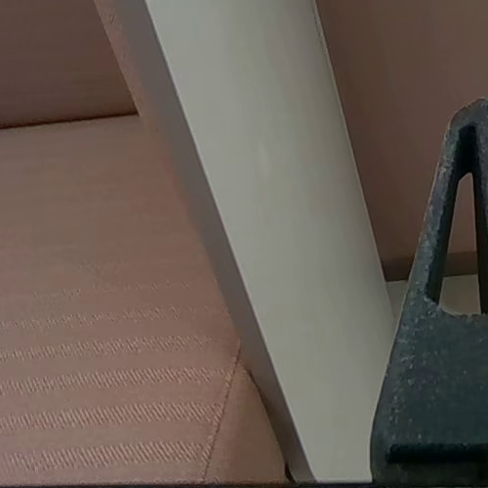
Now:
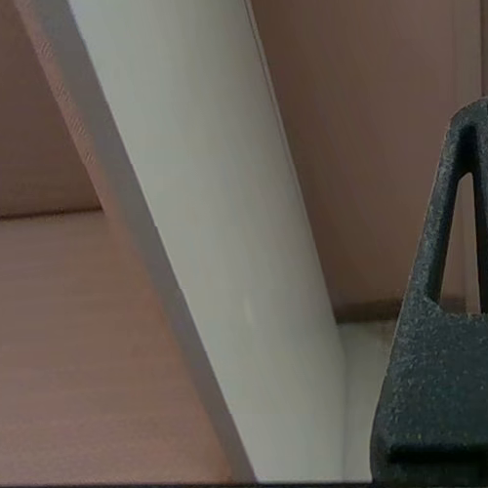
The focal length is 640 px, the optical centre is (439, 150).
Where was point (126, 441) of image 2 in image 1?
[129, 316]
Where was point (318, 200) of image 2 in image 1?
[364, 133]
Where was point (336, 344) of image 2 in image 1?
[381, 290]
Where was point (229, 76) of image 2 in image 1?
out of view
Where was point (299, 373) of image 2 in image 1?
[333, 286]
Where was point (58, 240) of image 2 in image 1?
[85, 143]
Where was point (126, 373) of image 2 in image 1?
[138, 254]
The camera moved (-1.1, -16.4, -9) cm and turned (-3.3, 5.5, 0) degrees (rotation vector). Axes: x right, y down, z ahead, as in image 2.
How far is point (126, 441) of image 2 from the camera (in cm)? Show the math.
Same point in image 1: (129, 316)
Lens distortion: small
Without the rotation = (129, 316) rotated by (3.3, -5.5, 0) degrees = (54, 285)
Disparity in y = 285 - 441 = -156 px
Pixels from centre = 285 - 150 = 135 px
Depth = (focal length * move down - pixels from centre * move ahead) / disparity = (640 * (-16.4) - 135 * (-9)) / (-156) = (-10496 - (-1215)) / (-156) = -9281 / (-156) = 59.5 cm
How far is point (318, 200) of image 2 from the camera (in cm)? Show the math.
Same point in image 1: (364, 133)
Lens distortion: small
Without the rotation = (364, 133) rotated by (3.3, -5.5, 0) degrees = (300, 95)
Disparity in y = 95 - 200 = -105 px
Pixels from centre = 95 - 150 = -55 px
Depth = (focal length * move down - pixels from centre * move ahead) / disparity = (640 * (-16.4) - (-55) * (-9)) / (-105) = (-10496 - 495) / (-105) = -10991 / (-105) = 104.7 cm
